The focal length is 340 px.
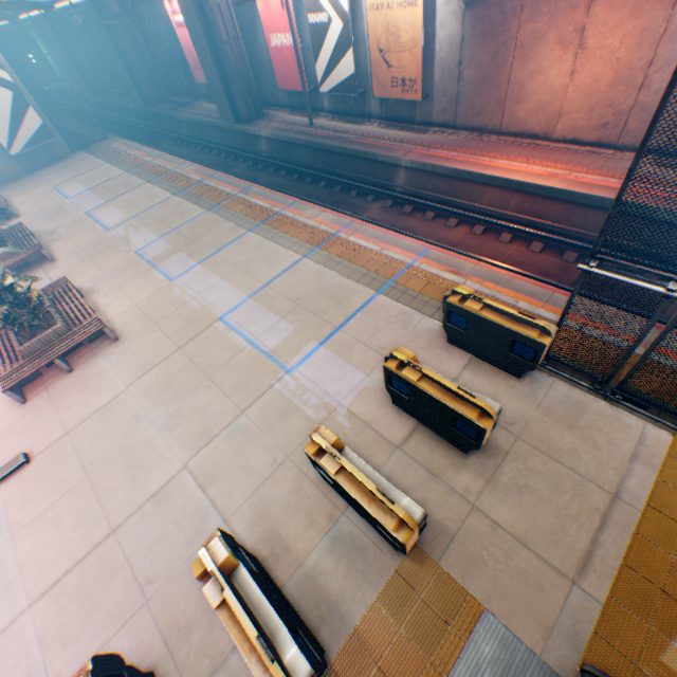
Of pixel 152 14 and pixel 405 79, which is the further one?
pixel 152 14

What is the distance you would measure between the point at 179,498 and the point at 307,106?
18995mm

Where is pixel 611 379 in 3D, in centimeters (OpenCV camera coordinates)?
(523, 78, 647)

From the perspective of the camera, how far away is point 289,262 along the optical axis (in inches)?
420

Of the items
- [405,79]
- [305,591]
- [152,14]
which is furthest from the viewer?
[152,14]

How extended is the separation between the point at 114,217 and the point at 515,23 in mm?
17098

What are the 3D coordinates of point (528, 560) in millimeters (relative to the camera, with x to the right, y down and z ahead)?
(2752, 3212, 4906)

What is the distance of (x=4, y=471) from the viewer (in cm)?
727

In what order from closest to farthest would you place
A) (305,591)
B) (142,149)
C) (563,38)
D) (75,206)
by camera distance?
(305,591) < (563,38) < (75,206) < (142,149)

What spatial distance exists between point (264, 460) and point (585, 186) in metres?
12.4

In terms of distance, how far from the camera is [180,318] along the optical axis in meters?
9.78

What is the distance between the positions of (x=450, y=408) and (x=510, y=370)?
2.24 m

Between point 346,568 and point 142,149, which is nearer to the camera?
point 346,568

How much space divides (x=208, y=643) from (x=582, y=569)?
5.43m

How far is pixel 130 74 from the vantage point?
27.0 metres

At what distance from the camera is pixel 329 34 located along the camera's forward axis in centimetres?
1517

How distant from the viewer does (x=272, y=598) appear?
442 cm

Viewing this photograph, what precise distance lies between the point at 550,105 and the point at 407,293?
31.0 feet

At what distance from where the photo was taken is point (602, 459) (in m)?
5.59

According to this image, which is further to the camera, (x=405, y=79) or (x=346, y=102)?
(x=346, y=102)

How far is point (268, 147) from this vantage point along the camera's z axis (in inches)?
784

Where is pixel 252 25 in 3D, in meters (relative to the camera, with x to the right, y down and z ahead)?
(-4.77, -17.30, 18.73)

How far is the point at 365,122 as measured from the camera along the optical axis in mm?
17438
